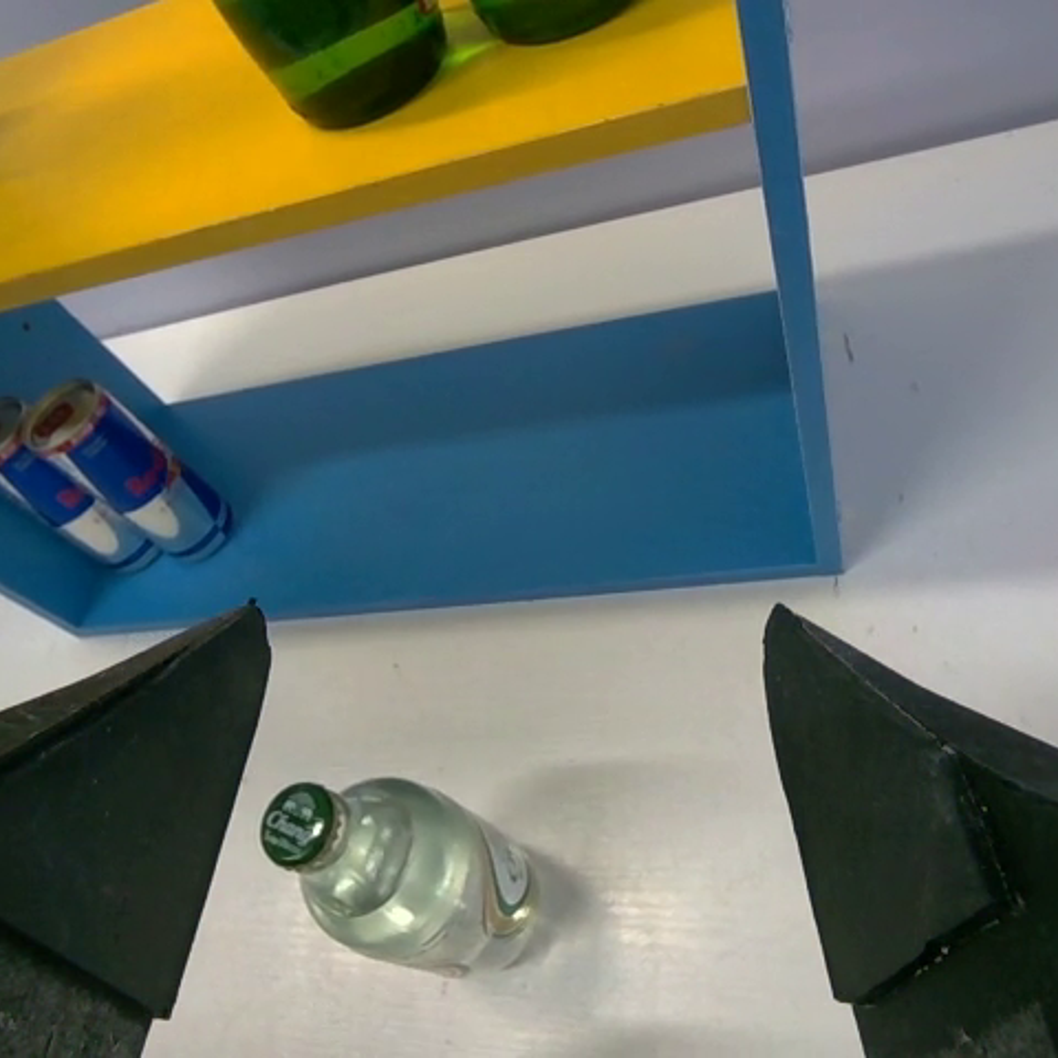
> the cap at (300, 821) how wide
2.7 centimetres
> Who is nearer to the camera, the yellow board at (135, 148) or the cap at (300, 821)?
The cap
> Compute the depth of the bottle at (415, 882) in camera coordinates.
30.5 centimetres
